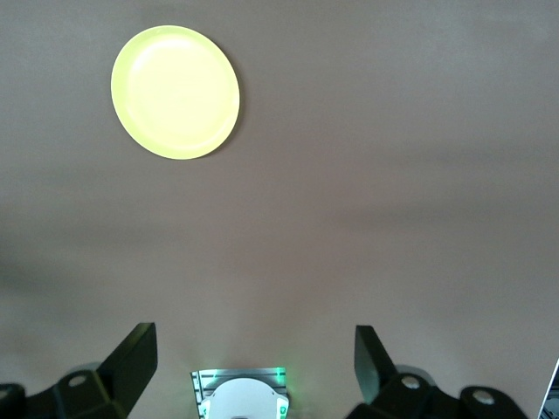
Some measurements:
[INFO] three-part fingertip move to the yellow plate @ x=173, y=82 (centimeters; count right and down and forward as positive): -14.5, -20.9, 35.8
